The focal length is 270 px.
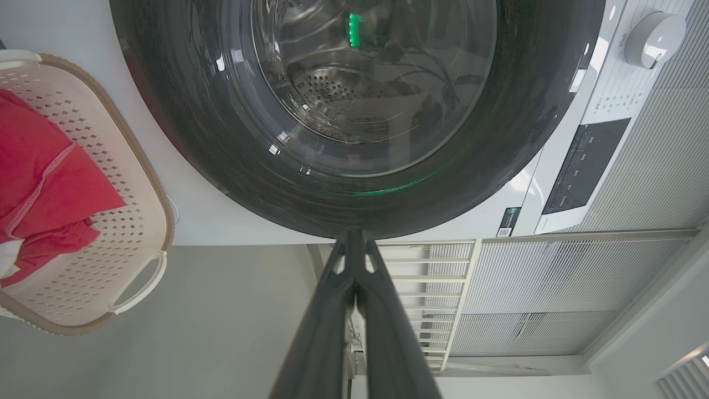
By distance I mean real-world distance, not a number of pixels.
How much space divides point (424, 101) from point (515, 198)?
0.710 feet

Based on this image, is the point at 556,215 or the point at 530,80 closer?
the point at 530,80

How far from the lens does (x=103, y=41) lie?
309 mm

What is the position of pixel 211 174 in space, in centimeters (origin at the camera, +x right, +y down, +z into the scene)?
(-19.6, -2.6, 36.9)

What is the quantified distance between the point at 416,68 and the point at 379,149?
118 millimetres

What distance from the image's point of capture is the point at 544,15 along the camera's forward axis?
0.822 ft

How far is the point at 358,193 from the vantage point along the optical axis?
1.290ft

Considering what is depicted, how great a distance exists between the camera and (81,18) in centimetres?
29.5

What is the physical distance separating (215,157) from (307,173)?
12.2 cm

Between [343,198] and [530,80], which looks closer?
[530,80]

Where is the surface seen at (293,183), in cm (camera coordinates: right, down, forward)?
(-8.7, -1.5, 39.0)

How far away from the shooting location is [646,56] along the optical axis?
0.959 ft

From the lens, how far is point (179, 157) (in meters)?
0.398

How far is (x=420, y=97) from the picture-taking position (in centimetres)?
35.8

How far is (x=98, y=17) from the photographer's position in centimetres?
29.5

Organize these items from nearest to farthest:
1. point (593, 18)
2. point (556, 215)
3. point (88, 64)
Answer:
point (593, 18), point (88, 64), point (556, 215)

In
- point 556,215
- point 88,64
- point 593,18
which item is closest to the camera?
point 593,18

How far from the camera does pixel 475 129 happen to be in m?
0.338

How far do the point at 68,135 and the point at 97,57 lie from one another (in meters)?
0.120

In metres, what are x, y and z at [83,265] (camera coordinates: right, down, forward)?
(-0.398, 0.105, 0.379)

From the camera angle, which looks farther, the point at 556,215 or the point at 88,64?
the point at 556,215

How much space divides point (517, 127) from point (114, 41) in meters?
0.488

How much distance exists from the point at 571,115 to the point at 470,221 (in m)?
0.202
